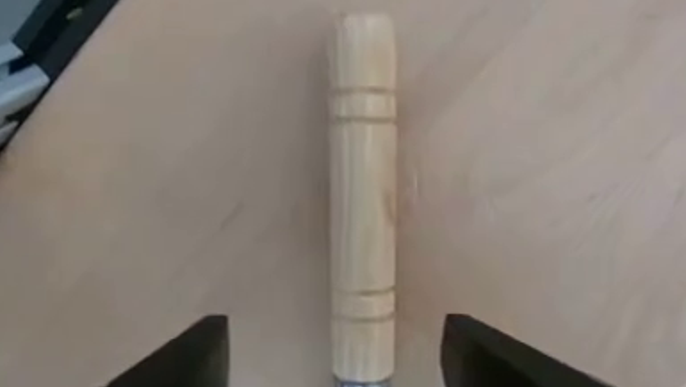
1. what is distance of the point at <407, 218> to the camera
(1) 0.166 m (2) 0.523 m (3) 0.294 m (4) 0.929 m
(1) 0.166 m
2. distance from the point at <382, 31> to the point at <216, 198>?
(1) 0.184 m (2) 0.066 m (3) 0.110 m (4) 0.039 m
(2) 0.066 m
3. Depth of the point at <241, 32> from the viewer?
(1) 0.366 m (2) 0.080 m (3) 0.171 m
(3) 0.171 m
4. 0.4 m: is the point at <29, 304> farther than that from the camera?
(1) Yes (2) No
(2) No
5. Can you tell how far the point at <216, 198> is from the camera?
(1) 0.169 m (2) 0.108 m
(1) 0.169 m
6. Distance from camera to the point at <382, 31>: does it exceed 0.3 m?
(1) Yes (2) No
(2) No
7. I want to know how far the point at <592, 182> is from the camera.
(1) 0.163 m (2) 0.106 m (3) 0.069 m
(1) 0.163 m
